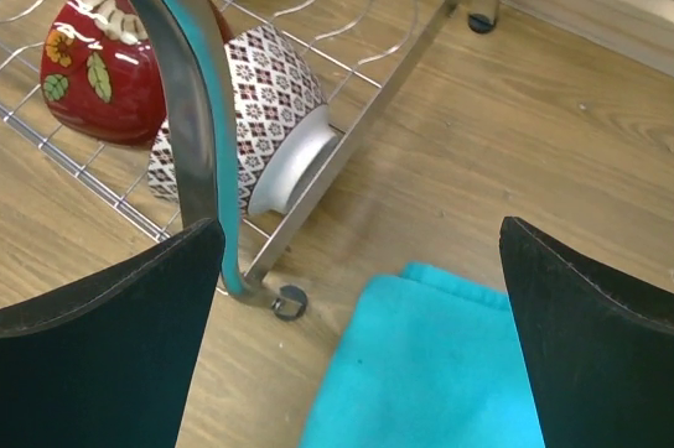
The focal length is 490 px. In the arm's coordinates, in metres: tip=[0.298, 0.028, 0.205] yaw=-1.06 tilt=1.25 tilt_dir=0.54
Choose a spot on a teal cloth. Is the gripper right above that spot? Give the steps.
Teal cloth: at (426, 383)
Where the gripper would land: (387, 289)
Error right in the picture ~ 0.021 m
Error up in the picture ~ -0.050 m
Picture right, in the arm's axes = (cos(yaw), sin(yaw)) = (cos(-1.06), sin(-1.06)) = (0.489, -0.872)
Picture up, in the arm's axes = (-sin(yaw), cos(yaw)) = (0.872, 0.489)
Move = error right * picture right + error up * picture up = 0.021 * (0.489, -0.872) + (-0.050) * (0.872, 0.489) = (-0.033, -0.043) m
New position = tip + move = (0.298, 0.028) + (-0.033, -0.043) = (0.265, -0.015) m
Length of the move = sqrt((-0.033)**2 + (-0.043)**2) = 0.054 m
Lined up (within 0.02 m)? 0.054 >= 0.02, so no
